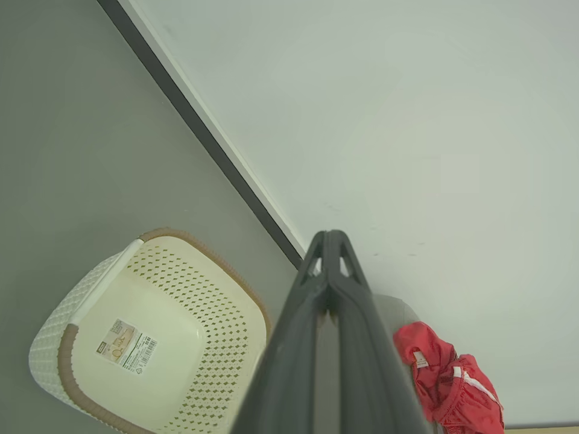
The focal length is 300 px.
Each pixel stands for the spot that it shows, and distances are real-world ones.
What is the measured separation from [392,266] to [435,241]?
140mm

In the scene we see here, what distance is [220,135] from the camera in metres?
0.689

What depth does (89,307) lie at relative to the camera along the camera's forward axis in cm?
31.2

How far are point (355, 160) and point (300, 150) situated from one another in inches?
5.00

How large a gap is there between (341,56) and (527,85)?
13.56 inches

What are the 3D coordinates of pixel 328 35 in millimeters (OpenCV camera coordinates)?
(71, -327, 528)

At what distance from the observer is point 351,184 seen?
68.4 cm

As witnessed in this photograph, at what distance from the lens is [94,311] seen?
18.12 inches

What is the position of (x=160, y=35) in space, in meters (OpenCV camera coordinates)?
(-0.249, -0.355, 0.604)

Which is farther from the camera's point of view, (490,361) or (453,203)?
(490,361)

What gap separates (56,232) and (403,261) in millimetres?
736

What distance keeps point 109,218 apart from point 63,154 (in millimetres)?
114

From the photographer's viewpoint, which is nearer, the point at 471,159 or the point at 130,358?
the point at 130,358

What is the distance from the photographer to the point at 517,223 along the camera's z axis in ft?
2.066

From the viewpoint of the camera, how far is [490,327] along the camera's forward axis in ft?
2.768

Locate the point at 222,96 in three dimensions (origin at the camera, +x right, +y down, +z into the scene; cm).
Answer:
(-13.8, -25.4, 64.4)

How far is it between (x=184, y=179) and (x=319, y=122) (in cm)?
31.2

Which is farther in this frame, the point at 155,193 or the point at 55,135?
the point at 155,193

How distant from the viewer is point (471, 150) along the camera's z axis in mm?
571

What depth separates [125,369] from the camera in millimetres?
460

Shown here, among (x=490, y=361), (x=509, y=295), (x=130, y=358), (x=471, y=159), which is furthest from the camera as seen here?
(x=490, y=361)

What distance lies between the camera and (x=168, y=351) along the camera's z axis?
523mm

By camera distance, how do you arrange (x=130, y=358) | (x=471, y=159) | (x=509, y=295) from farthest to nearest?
1. (x=509, y=295)
2. (x=471, y=159)
3. (x=130, y=358)
